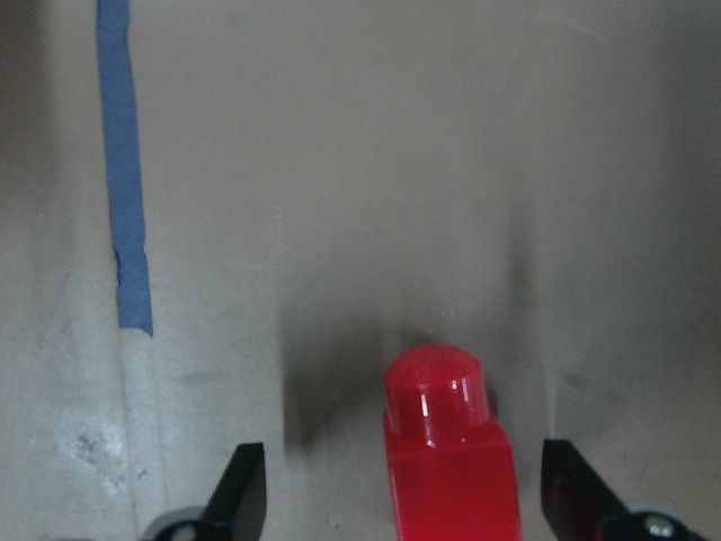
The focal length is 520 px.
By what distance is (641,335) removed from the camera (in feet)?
0.520

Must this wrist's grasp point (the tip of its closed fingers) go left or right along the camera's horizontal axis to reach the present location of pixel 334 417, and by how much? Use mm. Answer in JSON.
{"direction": "left", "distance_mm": 21}

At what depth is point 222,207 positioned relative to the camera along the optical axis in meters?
0.156

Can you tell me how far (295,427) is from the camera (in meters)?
0.162

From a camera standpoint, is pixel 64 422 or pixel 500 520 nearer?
pixel 500 520

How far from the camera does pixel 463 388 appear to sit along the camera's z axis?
13.4 centimetres

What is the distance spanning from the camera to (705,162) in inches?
6.04

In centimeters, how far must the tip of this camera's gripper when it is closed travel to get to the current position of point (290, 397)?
3.9

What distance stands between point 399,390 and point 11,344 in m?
0.120

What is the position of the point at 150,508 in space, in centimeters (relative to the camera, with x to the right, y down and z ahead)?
(-6.7, 7.5, 16.5)

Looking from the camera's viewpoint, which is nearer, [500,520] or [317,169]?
[500,520]

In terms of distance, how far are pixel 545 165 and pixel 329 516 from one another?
0.127 meters

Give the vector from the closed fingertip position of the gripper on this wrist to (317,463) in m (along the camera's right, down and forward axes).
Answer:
(-0.026, 0.003, 0.003)

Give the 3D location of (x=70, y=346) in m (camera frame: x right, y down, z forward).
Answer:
(-0.089, 0.023, 0.160)

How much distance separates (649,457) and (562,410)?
3.2cm

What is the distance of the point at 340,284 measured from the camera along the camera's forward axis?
15.8cm

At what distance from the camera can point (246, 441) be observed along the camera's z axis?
163 millimetres

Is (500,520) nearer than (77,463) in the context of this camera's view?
Yes

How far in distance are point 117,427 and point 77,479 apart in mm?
22

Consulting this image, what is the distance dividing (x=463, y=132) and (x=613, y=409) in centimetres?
9.6

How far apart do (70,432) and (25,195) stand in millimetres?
74

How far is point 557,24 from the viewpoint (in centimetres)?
15.0

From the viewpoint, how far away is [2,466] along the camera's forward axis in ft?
0.539

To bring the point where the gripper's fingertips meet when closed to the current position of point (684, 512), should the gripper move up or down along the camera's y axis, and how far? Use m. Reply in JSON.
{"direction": "down", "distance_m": 0.019}

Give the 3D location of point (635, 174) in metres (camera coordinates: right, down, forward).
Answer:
(0.080, -0.028, 0.154)
